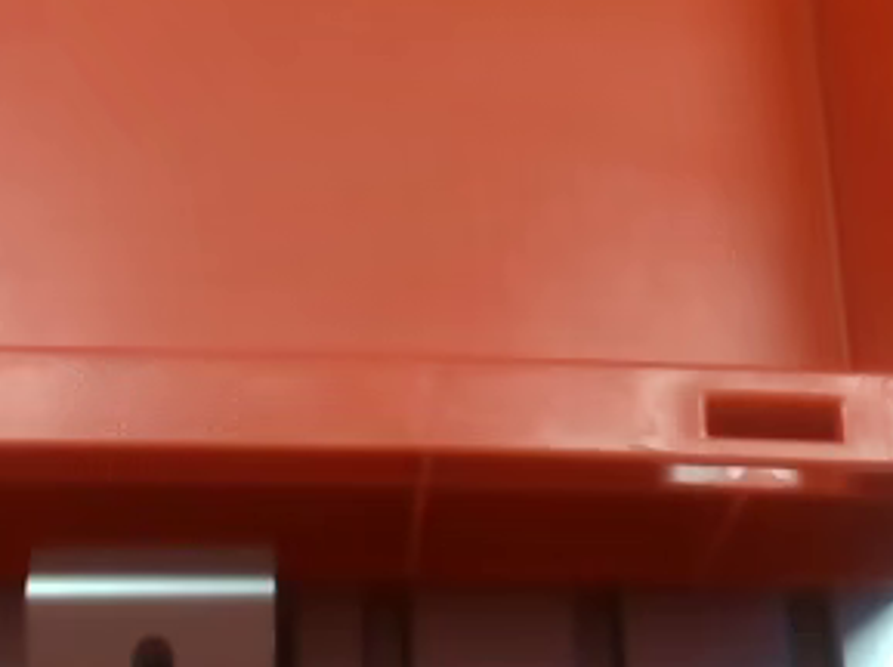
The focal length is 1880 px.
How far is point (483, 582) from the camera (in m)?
0.348
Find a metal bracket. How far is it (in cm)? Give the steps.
Location: (146, 637)
Opposite edges: (29, 650), (273, 650)
Apparent span = 273 - 29 = 244 px
True span ~ 4.0 cm
Depth = focal length * true span / apparent span = 1880 * 4.0 / 244 = 30.8 cm
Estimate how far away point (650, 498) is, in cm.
30.3
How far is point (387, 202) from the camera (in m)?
0.389
